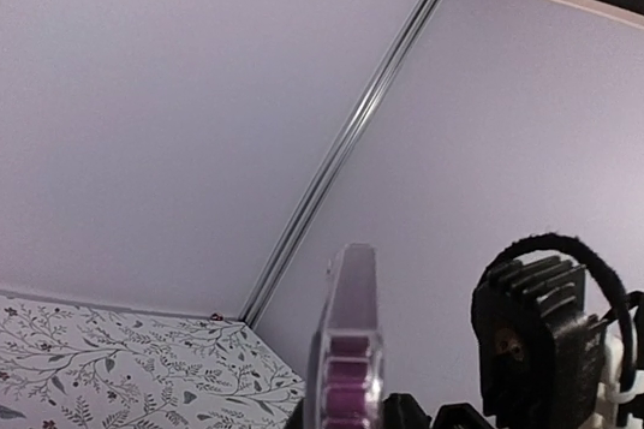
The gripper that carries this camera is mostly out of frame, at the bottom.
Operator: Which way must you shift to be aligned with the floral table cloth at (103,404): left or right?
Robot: left
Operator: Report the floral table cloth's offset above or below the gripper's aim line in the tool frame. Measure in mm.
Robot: 283 millimetres down
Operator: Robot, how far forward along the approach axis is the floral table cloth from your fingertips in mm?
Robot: 176 millimetres
